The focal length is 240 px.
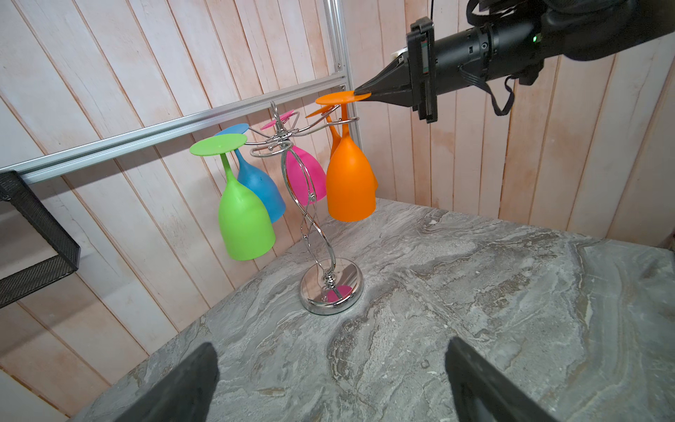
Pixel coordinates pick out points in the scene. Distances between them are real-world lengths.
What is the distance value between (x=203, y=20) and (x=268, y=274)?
1.830 ft

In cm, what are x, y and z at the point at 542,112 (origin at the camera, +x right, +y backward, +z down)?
(45.6, -50.8, -21.2)

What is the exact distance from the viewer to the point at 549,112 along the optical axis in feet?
1.643

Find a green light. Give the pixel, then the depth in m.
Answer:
(535, 38), 0.239 m

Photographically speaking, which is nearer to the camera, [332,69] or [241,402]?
[241,402]

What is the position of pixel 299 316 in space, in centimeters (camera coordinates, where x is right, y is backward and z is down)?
(-6.4, -49.0, 19.2)

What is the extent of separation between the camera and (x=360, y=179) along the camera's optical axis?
0.359m

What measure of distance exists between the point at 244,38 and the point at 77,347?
69.1 centimetres

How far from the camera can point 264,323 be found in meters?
0.495

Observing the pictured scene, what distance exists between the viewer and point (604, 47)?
19.8 centimetres

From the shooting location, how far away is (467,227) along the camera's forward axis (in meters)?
0.593

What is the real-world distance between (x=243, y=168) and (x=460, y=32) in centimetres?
37.1

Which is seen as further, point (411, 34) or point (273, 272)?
point (273, 272)

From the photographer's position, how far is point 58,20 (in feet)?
1.220

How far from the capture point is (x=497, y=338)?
365 mm

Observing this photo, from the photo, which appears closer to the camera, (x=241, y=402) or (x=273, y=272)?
(x=241, y=402)

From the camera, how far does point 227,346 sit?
47.1cm

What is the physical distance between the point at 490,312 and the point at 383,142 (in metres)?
0.565
